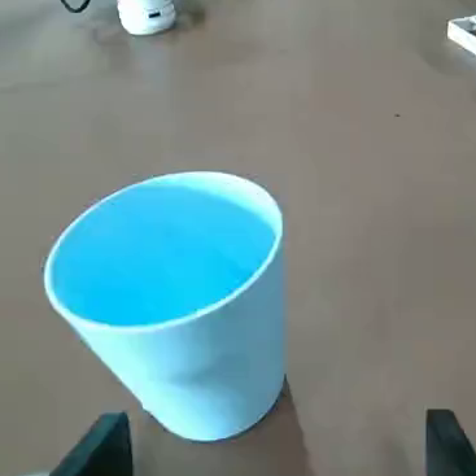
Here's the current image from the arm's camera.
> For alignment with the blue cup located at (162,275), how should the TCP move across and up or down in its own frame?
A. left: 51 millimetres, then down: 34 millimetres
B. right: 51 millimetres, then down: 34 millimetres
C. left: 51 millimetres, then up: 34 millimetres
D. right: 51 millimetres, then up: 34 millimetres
C. left: 51 millimetres, then up: 34 millimetres
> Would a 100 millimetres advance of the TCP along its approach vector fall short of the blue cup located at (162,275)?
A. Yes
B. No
B. No
